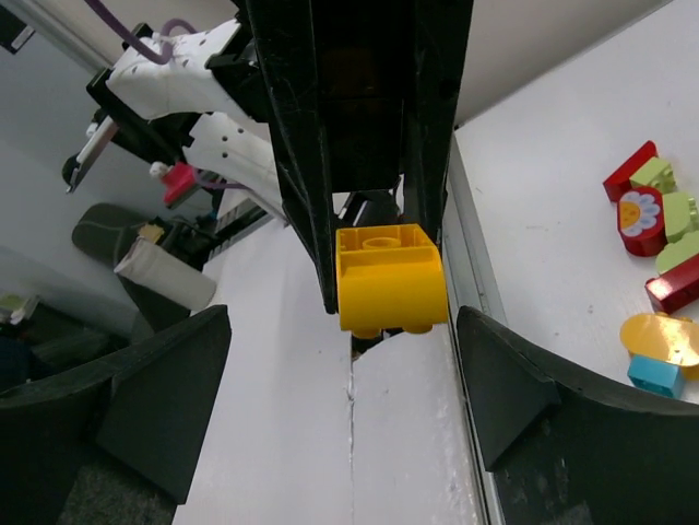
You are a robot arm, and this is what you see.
Prompt: Which direction, right or left, would a robot push the lego @ (390,287) to get it to the red flower-printed brick @ (639,213)? Answer in JSON.
Response: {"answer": "right"}

Prompt: Please say whether the lego @ (390,287) is too wide for gripper fingers that open to 20mm. Answer in JSON.
Response: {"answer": true}

Prompt: From the camera's viewpoint, does the lego @ (390,287) sit closer or farther than the red flower-printed brick @ (639,213)? Answer in JSON.
Response: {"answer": "closer"}

